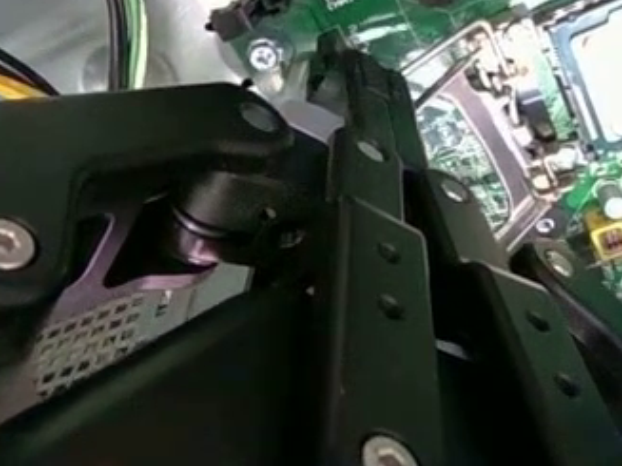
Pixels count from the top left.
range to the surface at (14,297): 7 centimetres
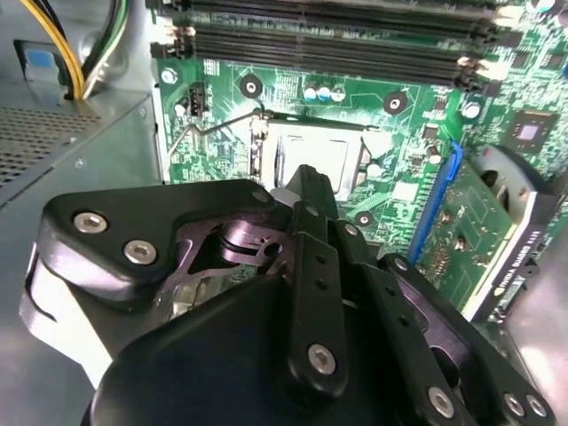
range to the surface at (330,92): 18 centimetres
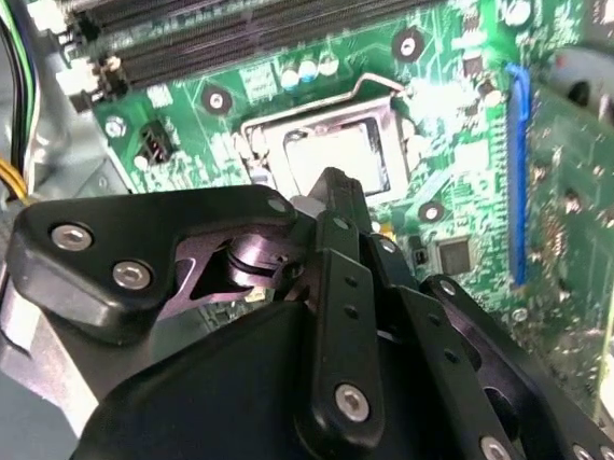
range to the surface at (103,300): 6 centimetres
